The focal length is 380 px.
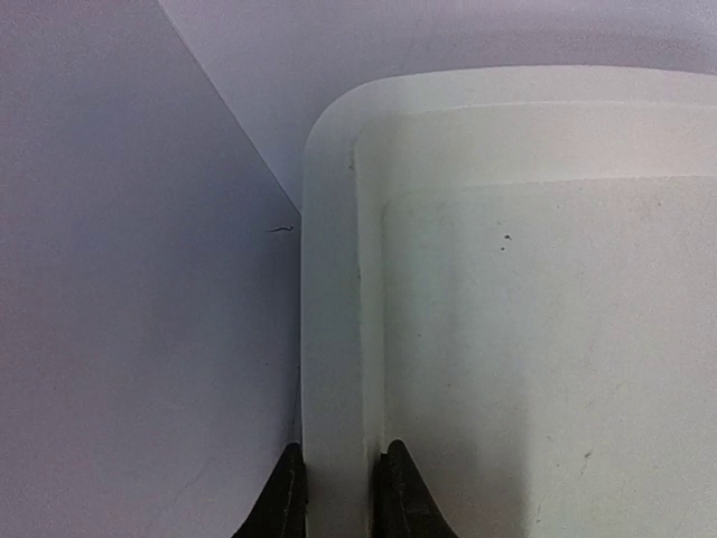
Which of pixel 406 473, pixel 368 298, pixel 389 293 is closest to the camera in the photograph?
pixel 406 473

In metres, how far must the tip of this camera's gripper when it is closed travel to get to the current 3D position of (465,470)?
0.037

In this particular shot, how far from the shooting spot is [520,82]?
9.1 centimetres

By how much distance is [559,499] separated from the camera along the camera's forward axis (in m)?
0.091

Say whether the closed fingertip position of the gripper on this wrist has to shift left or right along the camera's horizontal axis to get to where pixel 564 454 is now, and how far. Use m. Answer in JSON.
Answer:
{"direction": "right", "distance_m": 0.067}

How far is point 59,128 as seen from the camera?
0.385 ft

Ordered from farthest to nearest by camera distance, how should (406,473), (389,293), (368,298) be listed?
(389,293) → (368,298) → (406,473)

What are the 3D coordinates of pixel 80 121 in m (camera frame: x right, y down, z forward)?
(-0.114, -0.060, 0.127)

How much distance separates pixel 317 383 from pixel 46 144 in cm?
13.6

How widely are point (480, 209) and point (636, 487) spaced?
10.9 centimetres

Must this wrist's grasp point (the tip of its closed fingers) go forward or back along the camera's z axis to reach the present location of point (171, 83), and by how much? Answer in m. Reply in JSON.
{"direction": "forward", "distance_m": 0.087}

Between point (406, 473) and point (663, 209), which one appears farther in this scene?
point (663, 209)

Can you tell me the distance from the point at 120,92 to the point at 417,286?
0.523 ft

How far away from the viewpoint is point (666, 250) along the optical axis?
100mm

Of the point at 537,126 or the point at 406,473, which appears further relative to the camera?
the point at 537,126

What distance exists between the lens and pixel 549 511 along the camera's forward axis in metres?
0.090

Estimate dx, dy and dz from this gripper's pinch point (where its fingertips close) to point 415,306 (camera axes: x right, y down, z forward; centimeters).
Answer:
(2.1, -4.0, 2.1)

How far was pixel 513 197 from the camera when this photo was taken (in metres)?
0.115

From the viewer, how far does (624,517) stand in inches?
3.27

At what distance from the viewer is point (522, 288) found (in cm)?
10.9

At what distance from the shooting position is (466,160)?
0.362 ft

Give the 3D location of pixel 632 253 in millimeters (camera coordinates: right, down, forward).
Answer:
(93, -3, 103)

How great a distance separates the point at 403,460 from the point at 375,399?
1.9 centimetres

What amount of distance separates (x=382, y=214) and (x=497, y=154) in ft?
0.135

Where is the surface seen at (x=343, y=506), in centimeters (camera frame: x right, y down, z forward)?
(-0.1, 5.5, 7.6)

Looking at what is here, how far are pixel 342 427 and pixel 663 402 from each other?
0.105m

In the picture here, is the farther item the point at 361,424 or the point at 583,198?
the point at 583,198
